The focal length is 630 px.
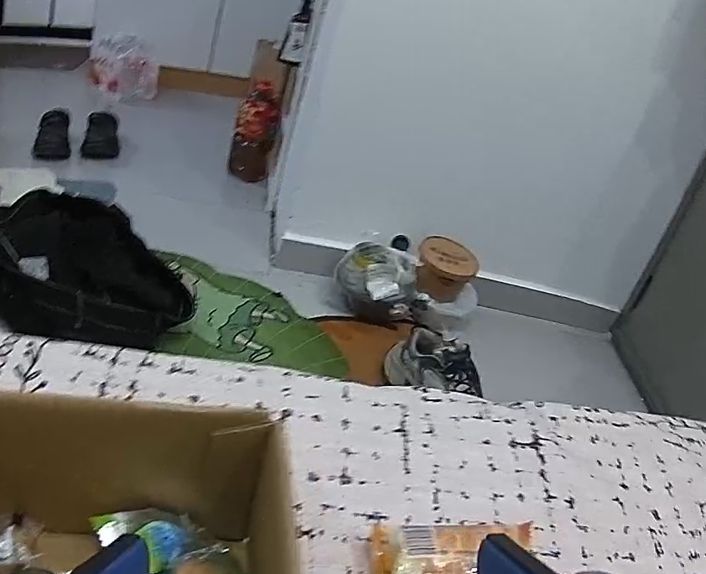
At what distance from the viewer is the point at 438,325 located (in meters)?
1.303

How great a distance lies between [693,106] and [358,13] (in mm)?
782

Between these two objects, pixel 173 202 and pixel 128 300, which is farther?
pixel 173 202

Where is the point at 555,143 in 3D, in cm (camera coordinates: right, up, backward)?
(44.9, 32.9, -132.1)

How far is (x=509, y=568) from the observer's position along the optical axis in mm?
113

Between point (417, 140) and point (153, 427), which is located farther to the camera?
point (417, 140)

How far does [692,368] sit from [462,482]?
113.4cm

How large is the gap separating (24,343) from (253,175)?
136.7 cm

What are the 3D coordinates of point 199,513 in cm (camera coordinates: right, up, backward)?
(-7.4, -10.8, -28.0)

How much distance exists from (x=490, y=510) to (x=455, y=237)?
111.3 cm

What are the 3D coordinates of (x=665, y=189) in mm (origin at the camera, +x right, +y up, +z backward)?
(758, 263, -1381)

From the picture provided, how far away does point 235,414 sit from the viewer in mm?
256

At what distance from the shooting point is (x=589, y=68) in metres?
1.221

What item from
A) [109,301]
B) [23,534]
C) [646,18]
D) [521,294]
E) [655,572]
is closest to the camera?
[23,534]

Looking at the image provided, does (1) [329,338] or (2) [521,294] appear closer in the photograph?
(1) [329,338]

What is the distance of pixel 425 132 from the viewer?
130.4cm

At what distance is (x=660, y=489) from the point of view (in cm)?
41.6

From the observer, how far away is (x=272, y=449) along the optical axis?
253mm

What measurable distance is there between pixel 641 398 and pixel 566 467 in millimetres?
1158

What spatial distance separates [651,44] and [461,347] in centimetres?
80.2

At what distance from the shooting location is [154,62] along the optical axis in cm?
209.3

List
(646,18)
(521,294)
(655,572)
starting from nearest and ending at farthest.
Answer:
(655,572)
(646,18)
(521,294)

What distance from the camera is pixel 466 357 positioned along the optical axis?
109.7cm
